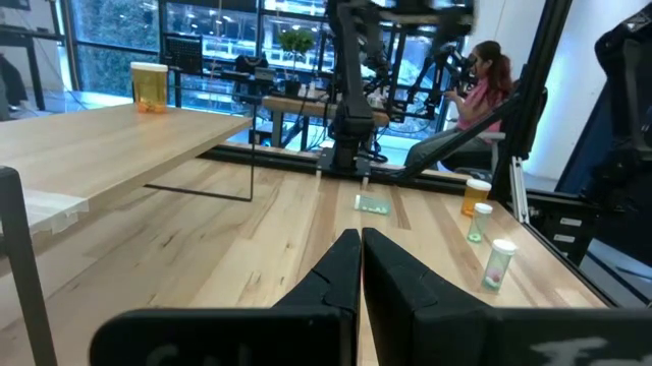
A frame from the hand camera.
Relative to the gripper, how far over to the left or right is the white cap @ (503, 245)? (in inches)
8.1 inches right.

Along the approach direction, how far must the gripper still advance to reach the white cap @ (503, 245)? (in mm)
Looks like 262 millimeters.

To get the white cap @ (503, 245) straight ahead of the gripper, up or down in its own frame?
It's down.

